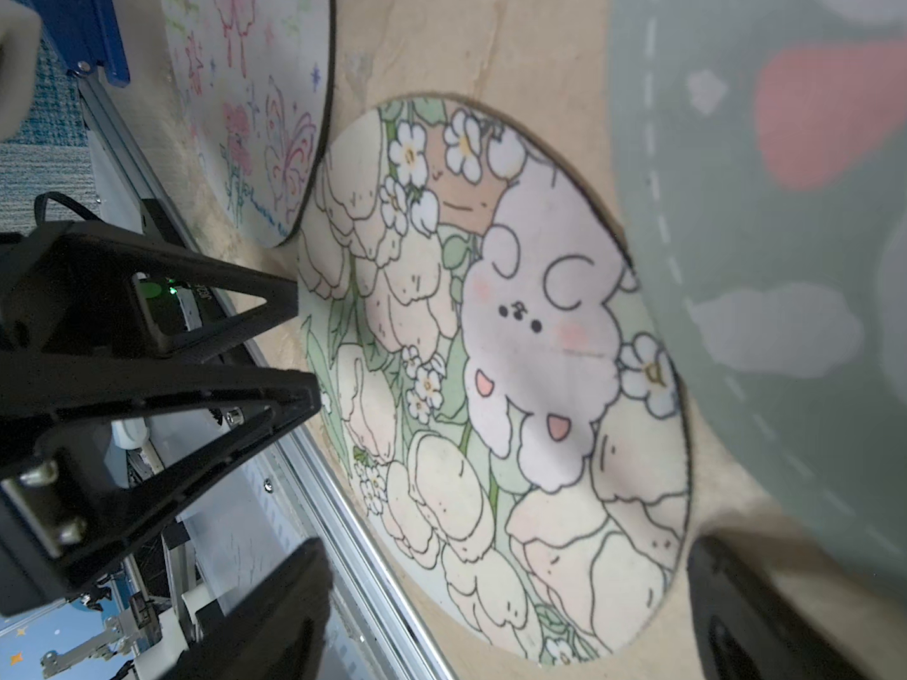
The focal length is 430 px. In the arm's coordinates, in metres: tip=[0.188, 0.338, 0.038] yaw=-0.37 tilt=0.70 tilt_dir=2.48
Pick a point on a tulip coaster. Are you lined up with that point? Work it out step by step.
Tulip coaster: at (502, 414)
Spot straight below the gripper: (584, 496)
Gap right in the picture ≈ -0.029 m
Gap up in the picture ≈ 0.013 m
Picture right, in the arm's axes = (cos(yaw), sin(yaw)) = (cos(-0.37), sin(-0.37)) = (0.932, -0.362)
Picture up, in the arm's axes = (-sin(yaw), cos(yaw)) = (0.362, 0.932)
Move = gap right × picture right + gap up × picture up = -0.029 × (0.932, -0.362) + 0.013 × (0.362, 0.932) = (-0.022, 0.023) m
Target = tip + move = (0.188, 0.338) + (-0.022, 0.023) = (0.166, 0.361) m
Distance to move = √((-0.022)² + 0.023²) = 0.032 m
Lined up (within 0.02 m)? 0.032 ≥ 0.02, so no
